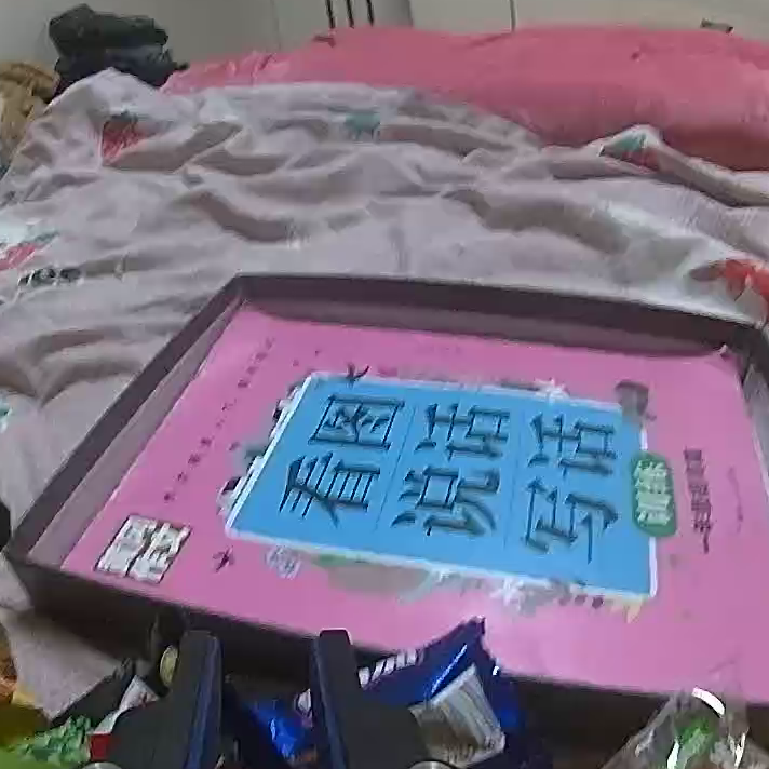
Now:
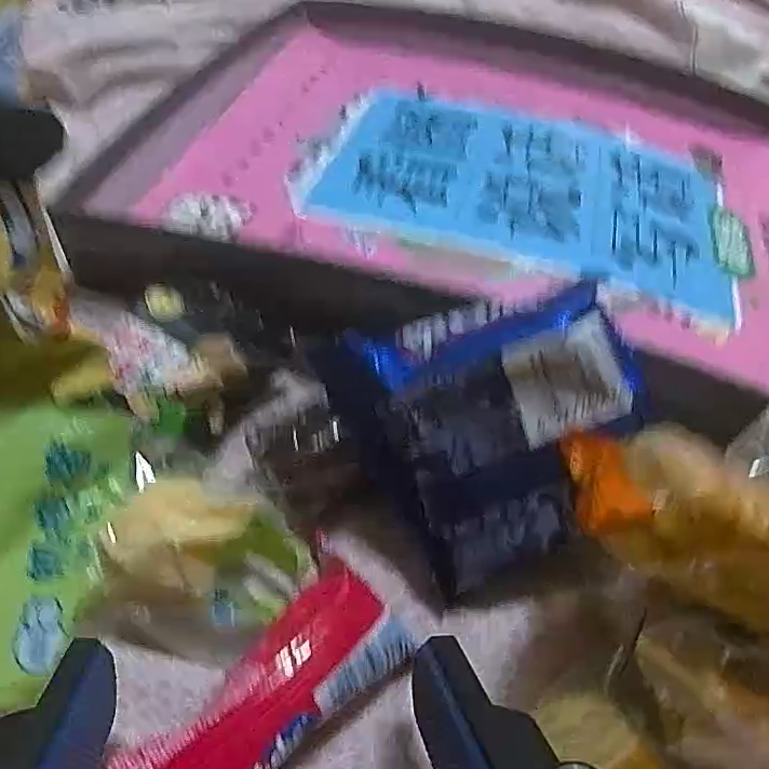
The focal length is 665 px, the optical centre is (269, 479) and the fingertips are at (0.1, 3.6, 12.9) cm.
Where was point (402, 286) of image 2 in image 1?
[302, 640]
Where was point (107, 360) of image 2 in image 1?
[46, 722]
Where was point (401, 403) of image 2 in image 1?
[298, 761]
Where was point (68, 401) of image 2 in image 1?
[20, 752]
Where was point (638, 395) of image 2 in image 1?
[514, 735]
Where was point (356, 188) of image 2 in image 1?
[284, 502]
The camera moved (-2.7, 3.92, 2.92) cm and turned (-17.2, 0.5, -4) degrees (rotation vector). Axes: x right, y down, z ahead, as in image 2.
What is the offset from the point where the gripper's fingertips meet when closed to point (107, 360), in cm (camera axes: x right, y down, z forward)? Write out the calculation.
Match in image 1: (46, 722)
Lens distortion: too large to triangulate
Estimated depth: about 17.1 cm
Right of the camera: about -4.3 cm
Down from the camera: about -3.2 cm
From the fingertips = (right, down, depth) - fingertips = (-4.3, -3.2, 17.1) - (0.1, 3.6, 12.9) = (-4.4, -6.8, 4.2) cm
Between the fingers? no
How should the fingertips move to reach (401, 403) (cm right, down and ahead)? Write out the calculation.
Match in image 1: (298, 761)
Lens distortion: too large to triangulate
Estimated depth: about 13.5 cm
Right of the camera = (x - centre x) * depth / focal length = (401 - 269) * 13.5 / 665 = 2.7 cm
Down from the camera = (y - centre y) * depth / focal length = (403 - 479) * 13.5 / 665 = -1.5 cm
From the fingertips = (right, down, depth) - fingertips = (2.7, -1.5, 13.5) - (0.1, 3.6, 12.9) = (2.6, -5.1, 0.6) cm
Between the fingers? no
